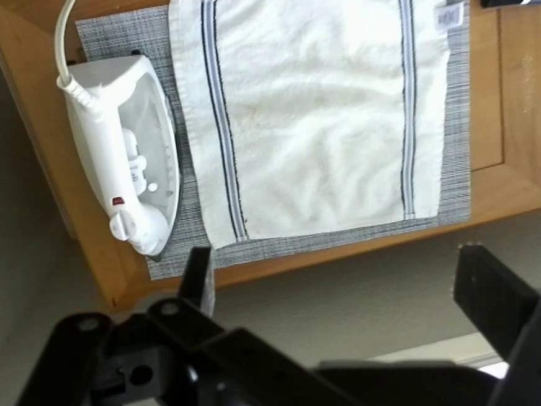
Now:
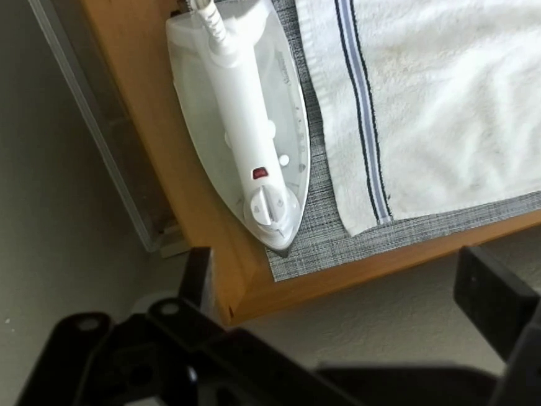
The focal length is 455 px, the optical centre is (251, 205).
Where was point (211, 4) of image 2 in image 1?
[72, 81]
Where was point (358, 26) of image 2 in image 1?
[223, 86]
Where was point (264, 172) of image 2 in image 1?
[121, 201]
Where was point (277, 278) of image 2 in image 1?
[153, 277]
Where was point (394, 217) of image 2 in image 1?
[250, 237]
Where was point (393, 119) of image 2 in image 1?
[249, 161]
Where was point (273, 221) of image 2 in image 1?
[128, 237]
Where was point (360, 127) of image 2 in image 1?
[223, 164]
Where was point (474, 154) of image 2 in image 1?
[313, 194]
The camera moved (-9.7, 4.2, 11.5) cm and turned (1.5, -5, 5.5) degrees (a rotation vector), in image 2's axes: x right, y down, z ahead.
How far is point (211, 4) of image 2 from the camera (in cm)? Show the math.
Match in image 1: (72, 81)
Lens distortion: small
Corrected for the turn = (72, 81) rotated by (-1.5, 5, -5.5) degrees = (107, 112)
Parallax in y = 112 - 4 = 108 px
Pixels from centre = 112 - 205 = -93 px
Depth = (focal length × move down - pixels from centre × move ahead) / parallax = (455 × 4.2 - (-93) × 11.5) / 108 = (1911 - (-1069.5)) / 108 = 2980.5 / 108 = 27.6 cm
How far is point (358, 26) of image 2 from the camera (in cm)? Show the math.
Match in image 1: (223, 86)
Lens distortion: small
Corrected for the turn = (223, 86) rotated by (-1.5, 5, -5.5) degrees = (252, 100)
Parallax in x = 252 - 358 = -106 px
Pixels from centre = 252 - 251 = 1 px
Depth = (focal length × move right - pixels from centre × move ahead) / parallax = (455 × (-9.7) - 1 × 11.5) / (-106) = (-4413.5 - 11.5) / (-106) = -4425 / (-106) = 41.7 cm
